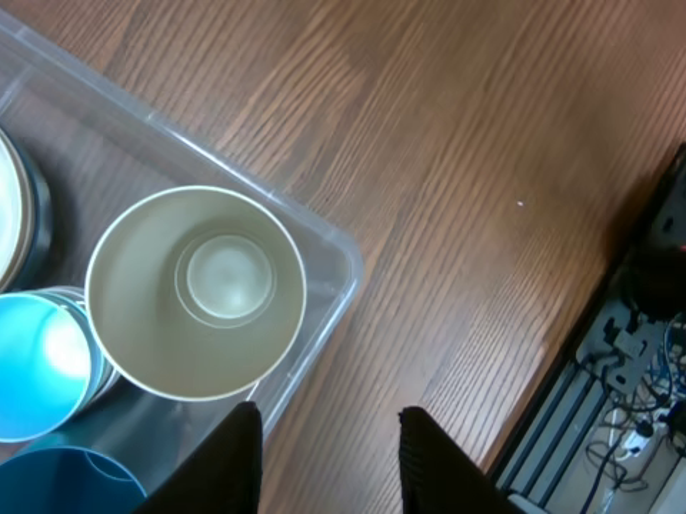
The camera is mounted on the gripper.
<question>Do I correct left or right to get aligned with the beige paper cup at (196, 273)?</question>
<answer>left</answer>
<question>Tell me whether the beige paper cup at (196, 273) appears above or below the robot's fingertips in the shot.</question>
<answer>above</answer>
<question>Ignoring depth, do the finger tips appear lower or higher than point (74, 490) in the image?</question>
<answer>higher</answer>
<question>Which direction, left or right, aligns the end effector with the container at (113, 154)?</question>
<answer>left</answer>
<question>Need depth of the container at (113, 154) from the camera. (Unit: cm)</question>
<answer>38.1</answer>
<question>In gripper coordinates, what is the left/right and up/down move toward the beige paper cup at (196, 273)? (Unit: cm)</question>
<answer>11.4 left, 11.0 down</answer>
